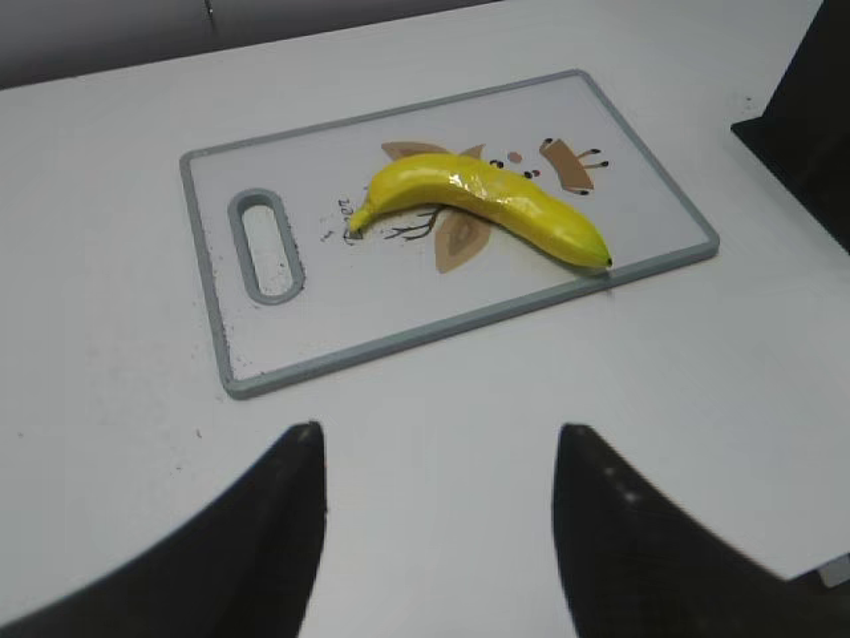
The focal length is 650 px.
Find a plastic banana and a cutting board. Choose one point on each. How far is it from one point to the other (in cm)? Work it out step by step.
Plastic banana: at (500, 196), depth: about 46.2 cm
Cutting board: at (311, 299), depth: about 45.4 cm
Gap across the image: about 15.1 cm
Depth gap = 46.2 - 45.4 = 0.8 cm
Straight-line distance = sqrt(gap across the image^2 + depth gap^2) = sqrt(15.1^2 + 0.8^2) = 15.1 cm
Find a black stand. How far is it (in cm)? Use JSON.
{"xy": [801, 136], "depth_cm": 48.4}
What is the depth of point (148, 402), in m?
0.418
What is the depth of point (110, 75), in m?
0.607
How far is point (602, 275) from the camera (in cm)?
45.6
